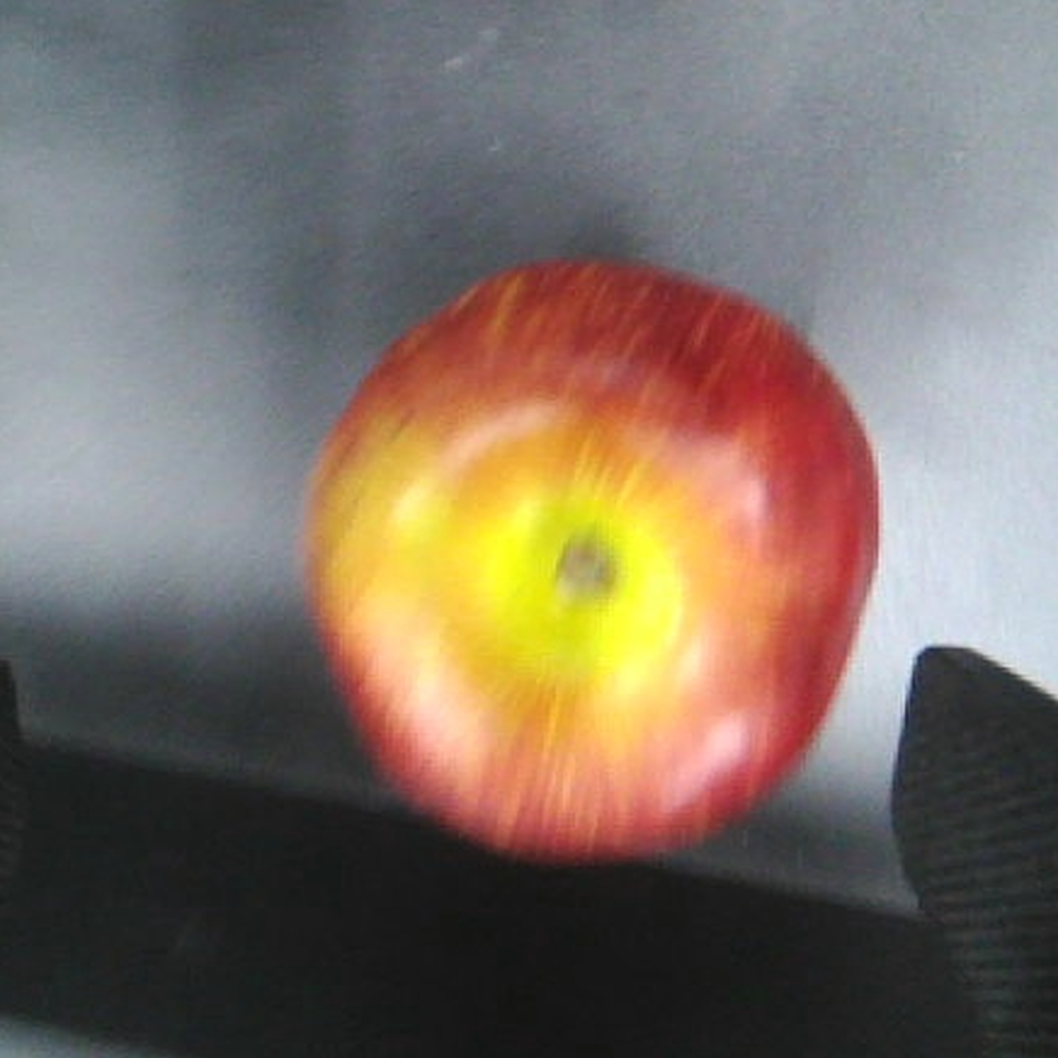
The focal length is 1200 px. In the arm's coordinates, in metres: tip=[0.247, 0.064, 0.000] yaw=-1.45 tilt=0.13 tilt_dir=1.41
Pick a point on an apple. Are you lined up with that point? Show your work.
Apple: at (593, 561)
Where the gripper would land: (479, 660)
Error right in the image ≈ 0.013 m
Error up in the image ≈ 0.013 m
Image right, in the arm's axes = (cos(yaw), sin(yaw)) = (cos(-1.45), sin(-1.45)) = (0.121, -0.993)
Image up, in the arm's axes = (-sin(yaw), cos(yaw)) = (0.993, 0.121)
Move = error right · image right + error up · image up = 0.013 · (0.121, -0.993) + 0.013 · (0.993, 0.121) = (0.014, -0.011) m
New position = tip + move = (0.247, 0.064) + (0.014, -0.011) = (0.261, 0.053) m
Distance to move = √(0.014² + (-0.011)²) = 0.018 m
Lined up (within 0.02 m)? 0.018 < 0.02, so yes
